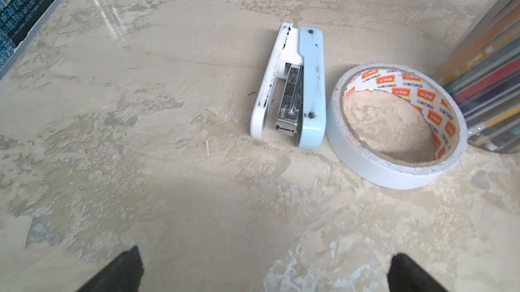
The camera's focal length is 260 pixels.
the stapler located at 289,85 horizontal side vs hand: Right
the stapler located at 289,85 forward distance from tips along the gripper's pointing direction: 0.116 meters
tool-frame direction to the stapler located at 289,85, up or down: Up
